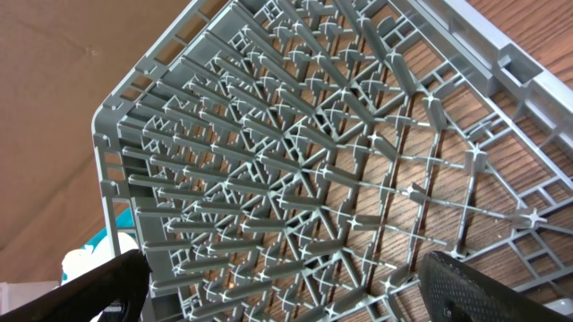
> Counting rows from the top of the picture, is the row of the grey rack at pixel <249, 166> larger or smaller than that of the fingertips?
smaller
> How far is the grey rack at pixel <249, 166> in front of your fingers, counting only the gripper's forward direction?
around 0.291 m
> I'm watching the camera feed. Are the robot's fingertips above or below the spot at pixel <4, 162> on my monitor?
below
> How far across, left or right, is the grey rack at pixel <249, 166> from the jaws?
left: 0.050 m
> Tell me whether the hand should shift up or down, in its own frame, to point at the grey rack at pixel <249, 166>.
down
